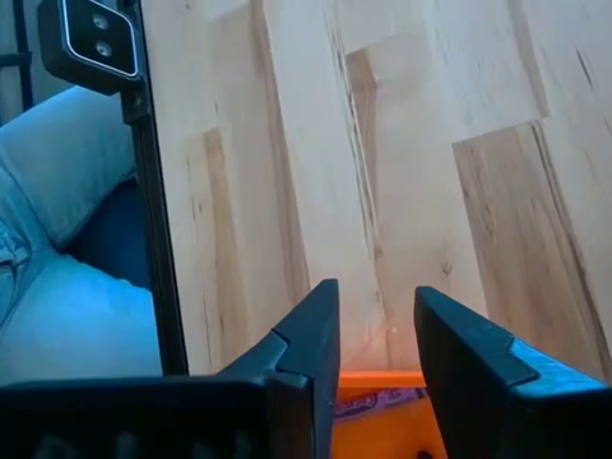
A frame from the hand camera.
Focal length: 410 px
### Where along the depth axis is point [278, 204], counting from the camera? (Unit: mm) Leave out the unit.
238

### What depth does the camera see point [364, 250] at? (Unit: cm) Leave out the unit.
21.2

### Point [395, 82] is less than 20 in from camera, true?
yes

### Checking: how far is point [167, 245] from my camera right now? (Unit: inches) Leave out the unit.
11.0

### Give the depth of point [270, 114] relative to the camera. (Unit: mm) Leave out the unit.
243

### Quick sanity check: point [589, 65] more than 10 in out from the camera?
no

